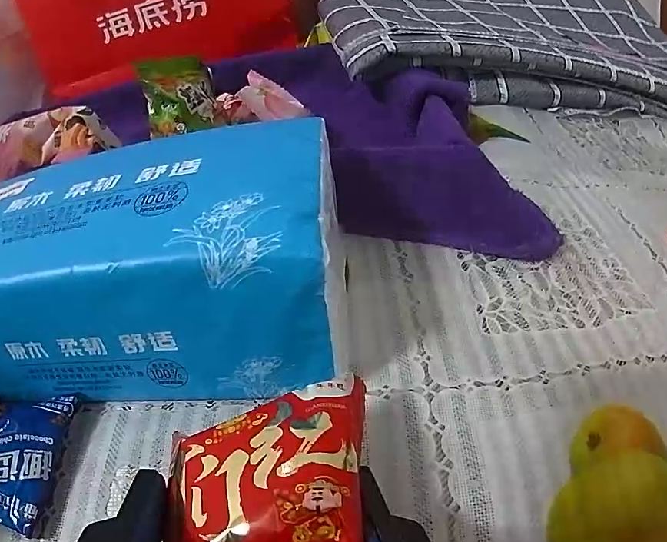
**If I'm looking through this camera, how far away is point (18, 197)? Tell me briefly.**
The z-distance from the camera to point (18, 197) is 15.1 centimetres.

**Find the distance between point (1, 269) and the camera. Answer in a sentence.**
From the viewpoint of this photo, point (1, 269) is 11.9 centimetres away.

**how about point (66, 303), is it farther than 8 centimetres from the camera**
Yep.

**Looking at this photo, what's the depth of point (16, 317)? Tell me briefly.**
The camera is separated from point (16, 317) by 12.2 centimetres.

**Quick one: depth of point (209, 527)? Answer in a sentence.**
As far as I can tell, point (209, 527) is 8.4 centimetres from the camera.

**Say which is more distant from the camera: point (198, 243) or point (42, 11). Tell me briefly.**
For point (198, 243) versus point (42, 11), the deeper object is point (42, 11).

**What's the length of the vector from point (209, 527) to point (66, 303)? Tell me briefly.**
The straight-line distance between point (209, 527) and point (66, 303) is 7.6 centimetres.

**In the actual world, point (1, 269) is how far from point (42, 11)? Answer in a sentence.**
In the real scene, point (1, 269) and point (42, 11) are separated by 32.9 centimetres, point to point.

